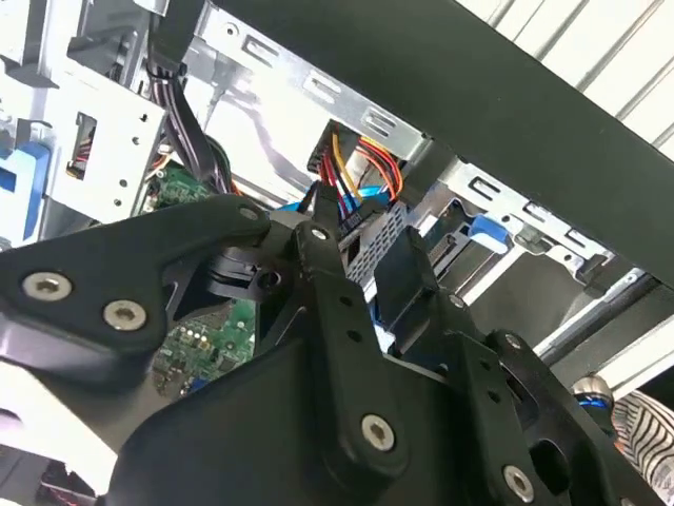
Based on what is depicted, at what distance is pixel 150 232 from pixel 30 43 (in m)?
0.110

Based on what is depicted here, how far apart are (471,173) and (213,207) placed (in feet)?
0.308

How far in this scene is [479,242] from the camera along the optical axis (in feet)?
0.574

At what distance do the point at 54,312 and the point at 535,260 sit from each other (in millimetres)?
252

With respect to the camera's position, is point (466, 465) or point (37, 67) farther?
point (37, 67)

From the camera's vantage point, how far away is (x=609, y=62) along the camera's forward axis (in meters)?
0.287

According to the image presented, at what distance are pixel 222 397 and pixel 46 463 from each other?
38.4cm

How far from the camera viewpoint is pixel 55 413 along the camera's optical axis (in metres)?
0.061

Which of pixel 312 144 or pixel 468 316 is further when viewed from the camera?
pixel 312 144

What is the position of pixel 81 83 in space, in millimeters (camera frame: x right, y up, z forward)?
(-90, 59, 147)

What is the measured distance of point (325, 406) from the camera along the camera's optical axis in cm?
6.7

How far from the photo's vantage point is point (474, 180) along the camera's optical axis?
0.152 metres

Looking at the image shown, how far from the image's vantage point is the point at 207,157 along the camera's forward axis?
0.206m

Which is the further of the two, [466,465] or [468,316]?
[468,316]

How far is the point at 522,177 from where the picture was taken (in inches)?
5.72

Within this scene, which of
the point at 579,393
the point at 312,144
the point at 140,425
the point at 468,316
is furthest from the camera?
the point at 579,393

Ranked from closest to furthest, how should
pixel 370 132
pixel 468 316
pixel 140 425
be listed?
pixel 140 425 < pixel 468 316 < pixel 370 132

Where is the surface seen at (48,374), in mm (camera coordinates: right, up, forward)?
(-43, -19, 62)

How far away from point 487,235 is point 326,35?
9.8 cm

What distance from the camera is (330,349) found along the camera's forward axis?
75 mm

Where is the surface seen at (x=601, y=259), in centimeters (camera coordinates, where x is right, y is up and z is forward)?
(11.0, -0.4, 17.1)

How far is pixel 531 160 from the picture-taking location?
142mm

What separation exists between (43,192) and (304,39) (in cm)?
12.7
